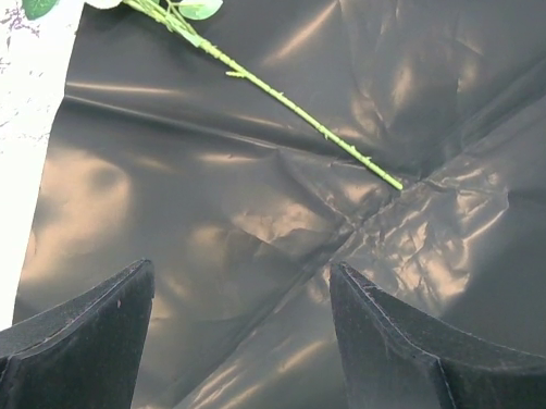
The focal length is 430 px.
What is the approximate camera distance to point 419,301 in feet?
1.31

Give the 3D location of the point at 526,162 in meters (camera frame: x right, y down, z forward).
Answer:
(0.249, -0.041, 0.424)

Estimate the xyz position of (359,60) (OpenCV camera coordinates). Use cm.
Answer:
(7.7, -12.9, 38.7)

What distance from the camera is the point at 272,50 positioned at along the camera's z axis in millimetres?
370

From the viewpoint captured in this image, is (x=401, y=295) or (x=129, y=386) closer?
(x=129, y=386)

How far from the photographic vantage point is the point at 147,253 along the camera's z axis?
35.3 centimetres

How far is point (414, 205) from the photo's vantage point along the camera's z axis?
0.40m

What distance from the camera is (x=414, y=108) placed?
0.40m

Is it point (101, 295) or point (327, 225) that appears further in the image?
point (327, 225)

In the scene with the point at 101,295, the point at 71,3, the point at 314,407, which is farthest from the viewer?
the point at 314,407

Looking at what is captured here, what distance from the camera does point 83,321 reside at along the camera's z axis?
9.1cm

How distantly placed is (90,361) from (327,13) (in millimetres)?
363

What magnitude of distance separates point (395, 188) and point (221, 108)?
6.83 inches

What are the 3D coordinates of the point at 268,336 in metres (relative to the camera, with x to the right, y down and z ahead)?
(-0.005, 0.117, 0.375)

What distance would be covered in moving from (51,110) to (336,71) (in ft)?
0.80

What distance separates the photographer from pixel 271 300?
37.6 cm

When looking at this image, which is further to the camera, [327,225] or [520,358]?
[327,225]

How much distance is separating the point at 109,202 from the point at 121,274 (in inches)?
9.30

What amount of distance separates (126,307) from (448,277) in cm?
35.8

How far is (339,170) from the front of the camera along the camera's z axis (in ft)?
1.26

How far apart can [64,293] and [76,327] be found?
288mm

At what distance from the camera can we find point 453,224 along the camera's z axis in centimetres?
40.9

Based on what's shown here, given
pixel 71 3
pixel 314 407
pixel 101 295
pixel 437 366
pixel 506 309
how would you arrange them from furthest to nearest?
pixel 506 309, pixel 314 407, pixel 71 3, pixel 101 295, pixel 437 366
